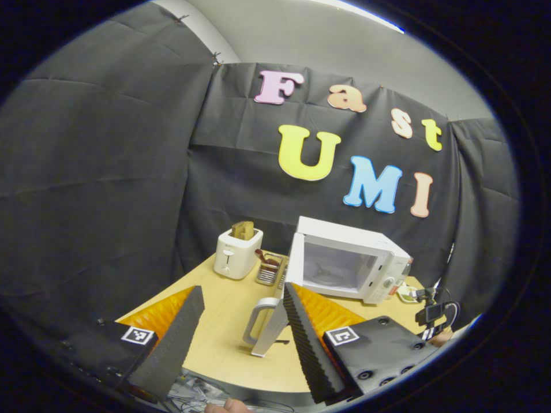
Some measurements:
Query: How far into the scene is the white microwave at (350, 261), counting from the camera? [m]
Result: 0.677 m
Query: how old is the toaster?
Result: i can't tell how old the toaster is from a photo.
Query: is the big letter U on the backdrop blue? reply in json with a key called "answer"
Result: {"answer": "no"}
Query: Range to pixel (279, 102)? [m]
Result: 0.955 m
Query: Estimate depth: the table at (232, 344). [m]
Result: 0.314 m
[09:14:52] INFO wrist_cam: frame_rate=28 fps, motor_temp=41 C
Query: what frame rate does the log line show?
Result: 28 fps
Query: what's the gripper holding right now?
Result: nothing, the jaws are open
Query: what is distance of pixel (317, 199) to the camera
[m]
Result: 0.999 m
